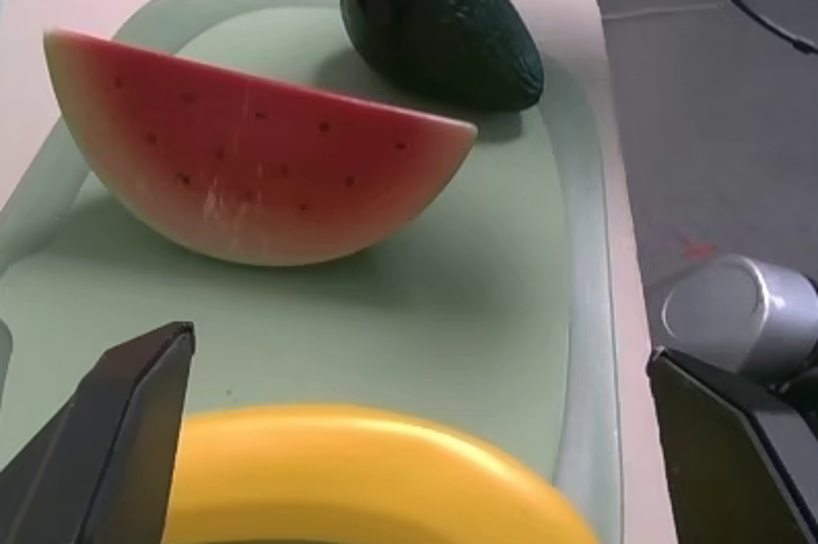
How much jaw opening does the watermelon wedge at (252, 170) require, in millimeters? 59 mm
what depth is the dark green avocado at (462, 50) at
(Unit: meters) 0.328 m
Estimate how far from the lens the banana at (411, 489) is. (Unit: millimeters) 200 mm
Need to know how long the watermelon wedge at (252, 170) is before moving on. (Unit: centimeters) 11.1 cm
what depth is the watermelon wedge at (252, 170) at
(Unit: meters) 0.251 m
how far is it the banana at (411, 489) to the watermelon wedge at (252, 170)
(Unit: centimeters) 11.1 cm
